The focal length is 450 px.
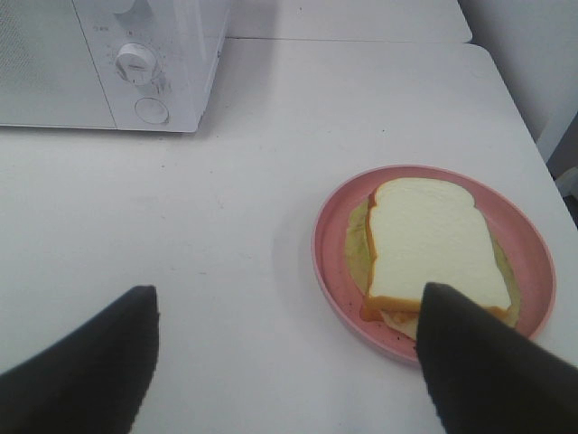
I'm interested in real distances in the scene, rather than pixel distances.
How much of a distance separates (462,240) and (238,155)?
26.3 cm

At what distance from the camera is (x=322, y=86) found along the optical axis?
0.61 meters

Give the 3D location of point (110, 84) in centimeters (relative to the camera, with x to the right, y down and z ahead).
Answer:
(-18.7, -12.2, 47.9)

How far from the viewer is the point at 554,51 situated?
552mm

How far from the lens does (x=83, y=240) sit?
43.8 cm

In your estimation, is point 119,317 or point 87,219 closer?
point 119,317

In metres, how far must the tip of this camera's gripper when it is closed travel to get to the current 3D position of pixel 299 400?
0.25

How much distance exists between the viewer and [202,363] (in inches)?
14.13

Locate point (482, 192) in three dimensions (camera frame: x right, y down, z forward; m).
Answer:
(0.190, -0.008, 0.445)

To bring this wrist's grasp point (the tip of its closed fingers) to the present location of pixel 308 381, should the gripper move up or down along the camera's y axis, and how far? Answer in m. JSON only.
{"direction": "down", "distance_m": 0.108}

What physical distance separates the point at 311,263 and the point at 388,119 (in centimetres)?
24.0

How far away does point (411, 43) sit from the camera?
690 mm

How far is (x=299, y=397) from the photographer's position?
1.120ft

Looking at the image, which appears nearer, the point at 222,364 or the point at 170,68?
the point at 222,364

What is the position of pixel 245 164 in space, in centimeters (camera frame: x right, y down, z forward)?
(-4.9, -4.1, 51.1)

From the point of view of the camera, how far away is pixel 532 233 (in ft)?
1.35

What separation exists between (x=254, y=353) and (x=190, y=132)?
27.3 centimetres

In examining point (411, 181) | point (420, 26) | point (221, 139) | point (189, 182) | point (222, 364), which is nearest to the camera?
point (222, 364)

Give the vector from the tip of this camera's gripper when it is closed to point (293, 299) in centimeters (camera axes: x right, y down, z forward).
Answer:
(0.5, 5.6, 27.6)

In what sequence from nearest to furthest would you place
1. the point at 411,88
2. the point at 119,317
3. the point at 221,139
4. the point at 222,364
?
the point at 119,317
the point at 222,364
the point at 221,139
the point at 411,88

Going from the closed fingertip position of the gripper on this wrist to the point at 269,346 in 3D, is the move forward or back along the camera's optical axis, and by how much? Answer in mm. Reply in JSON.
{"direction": "forward", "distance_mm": 247}

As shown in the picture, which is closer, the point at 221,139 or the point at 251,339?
the point at 251,339

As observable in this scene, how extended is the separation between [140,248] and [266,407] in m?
0.19

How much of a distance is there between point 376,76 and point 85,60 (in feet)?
1.21

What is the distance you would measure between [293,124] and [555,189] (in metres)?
0.30

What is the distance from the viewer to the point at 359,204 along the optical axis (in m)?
0.45

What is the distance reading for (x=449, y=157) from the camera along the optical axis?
1.709ft
